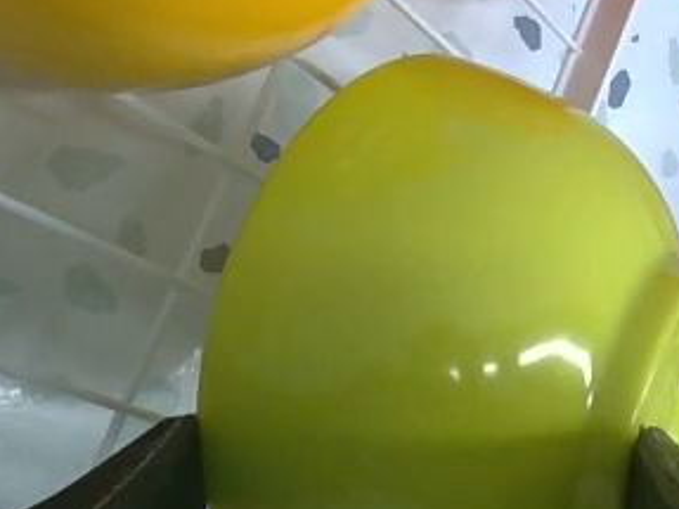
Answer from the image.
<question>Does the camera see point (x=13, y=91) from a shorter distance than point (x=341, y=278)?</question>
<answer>no</answer>
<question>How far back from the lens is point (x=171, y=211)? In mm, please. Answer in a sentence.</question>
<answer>Point (x=171, y=211) has a depth from the camera of 235 mm.</answer>
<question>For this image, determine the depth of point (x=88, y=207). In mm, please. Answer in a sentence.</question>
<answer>Point (x=88, y=207) is at a depth of 222 mm.</answer>
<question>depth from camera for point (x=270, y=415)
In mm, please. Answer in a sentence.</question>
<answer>Point (x=270, y=415) appears at a camera distance of 133 mm.</answer>
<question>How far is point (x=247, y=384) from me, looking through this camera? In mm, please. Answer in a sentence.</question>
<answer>Relative to the camera, point (x=247, y=384) sits at a depth of 135 mm.</answer>
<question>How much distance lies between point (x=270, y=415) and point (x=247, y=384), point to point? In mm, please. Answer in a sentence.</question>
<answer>The estimated distance from point (x=247, y=384) to point (x=270, y=415) is 6 mm.</answer>
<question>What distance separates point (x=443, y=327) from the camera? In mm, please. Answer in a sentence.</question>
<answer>From the viewpoint of this photo, point (x=443, y=327) is 127 mm away.</answer>
